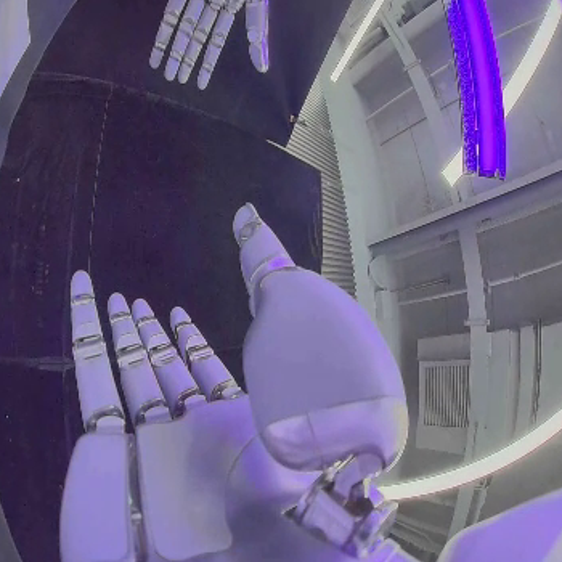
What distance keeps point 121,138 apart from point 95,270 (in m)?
0.368

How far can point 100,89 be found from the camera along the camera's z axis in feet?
1.520

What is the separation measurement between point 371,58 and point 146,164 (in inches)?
115.88

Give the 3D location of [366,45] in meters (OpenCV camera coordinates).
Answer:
(1.204, -2.364, 2.034)

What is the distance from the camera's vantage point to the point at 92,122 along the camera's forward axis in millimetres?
471

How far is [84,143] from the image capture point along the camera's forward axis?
0.464m

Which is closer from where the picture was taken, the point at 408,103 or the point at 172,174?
the point at 172,174

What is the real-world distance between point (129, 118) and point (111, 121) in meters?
0.064

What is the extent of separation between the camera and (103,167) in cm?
49.8

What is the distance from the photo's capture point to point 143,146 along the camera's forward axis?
0.576 metres

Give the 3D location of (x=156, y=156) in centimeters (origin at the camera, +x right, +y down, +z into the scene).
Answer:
(-41.7, -34.3, 60.5)

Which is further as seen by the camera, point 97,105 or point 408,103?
point 408,103

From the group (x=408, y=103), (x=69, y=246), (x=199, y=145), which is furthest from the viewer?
(x=408, y=103)

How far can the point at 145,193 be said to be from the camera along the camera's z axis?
58.3cm

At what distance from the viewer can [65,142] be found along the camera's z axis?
16.25 inches

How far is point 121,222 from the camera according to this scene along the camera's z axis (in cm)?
53.8

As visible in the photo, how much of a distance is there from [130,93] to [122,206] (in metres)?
0.353

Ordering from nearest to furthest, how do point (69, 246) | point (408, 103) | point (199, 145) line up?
point (69, 246) < point (199, 145) < point (408, 103)

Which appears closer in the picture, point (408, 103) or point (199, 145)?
point (199, 145)

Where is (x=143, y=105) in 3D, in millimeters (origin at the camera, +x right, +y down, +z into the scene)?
(-476, -508, 564)

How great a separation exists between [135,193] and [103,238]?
0.157 m

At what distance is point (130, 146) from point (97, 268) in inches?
13.69

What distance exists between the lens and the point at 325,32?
83.0 cm
